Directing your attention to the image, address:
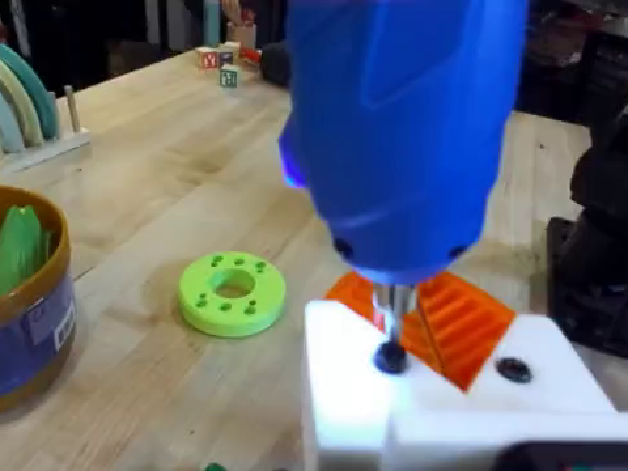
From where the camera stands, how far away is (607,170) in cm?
39.9

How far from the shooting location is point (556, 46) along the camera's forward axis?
5.549ft

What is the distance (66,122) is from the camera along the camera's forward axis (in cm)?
63.2

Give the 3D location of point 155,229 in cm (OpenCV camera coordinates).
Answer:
(-15.8, -0.6, 46.5)

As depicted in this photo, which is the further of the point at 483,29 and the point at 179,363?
the point at 179,363

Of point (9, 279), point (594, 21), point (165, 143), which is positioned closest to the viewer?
point (9, 279)

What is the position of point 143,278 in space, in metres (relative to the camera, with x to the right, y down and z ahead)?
(-0.148, 0.037, 0.405)

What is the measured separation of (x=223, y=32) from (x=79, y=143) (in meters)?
0.534

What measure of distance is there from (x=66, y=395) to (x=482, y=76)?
12.62 inches

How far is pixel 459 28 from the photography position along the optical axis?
78 millimetres

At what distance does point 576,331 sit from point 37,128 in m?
0.575

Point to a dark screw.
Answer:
(391,356)

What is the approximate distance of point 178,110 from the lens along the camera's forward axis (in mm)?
716

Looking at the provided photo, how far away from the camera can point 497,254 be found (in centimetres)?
50.9

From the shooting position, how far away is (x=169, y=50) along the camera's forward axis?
2635 mm

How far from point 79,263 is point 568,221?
1.709 feet

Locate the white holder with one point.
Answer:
(355,373)

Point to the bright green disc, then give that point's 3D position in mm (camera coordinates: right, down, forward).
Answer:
(230, 292), at (-71, 48, 400)

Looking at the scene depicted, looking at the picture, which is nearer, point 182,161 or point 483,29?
point 483,29

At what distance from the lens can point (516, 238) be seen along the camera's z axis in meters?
0.541
